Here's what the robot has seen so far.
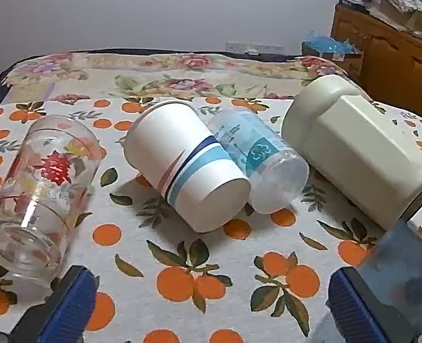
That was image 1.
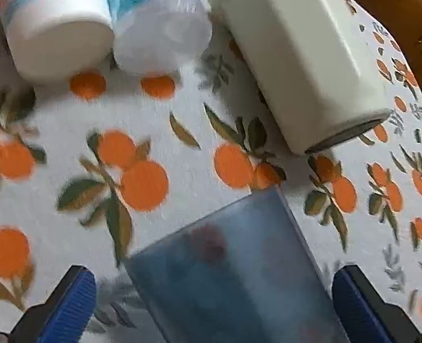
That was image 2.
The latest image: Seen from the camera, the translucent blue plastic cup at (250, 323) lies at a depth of 0.10 m.
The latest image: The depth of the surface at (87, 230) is 0.14 m.
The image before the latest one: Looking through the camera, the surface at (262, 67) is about 1.39 m away.
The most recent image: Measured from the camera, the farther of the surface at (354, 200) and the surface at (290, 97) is the surface at (354, 200).
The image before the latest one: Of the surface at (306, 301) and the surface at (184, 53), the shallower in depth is the surface at (306, 301).
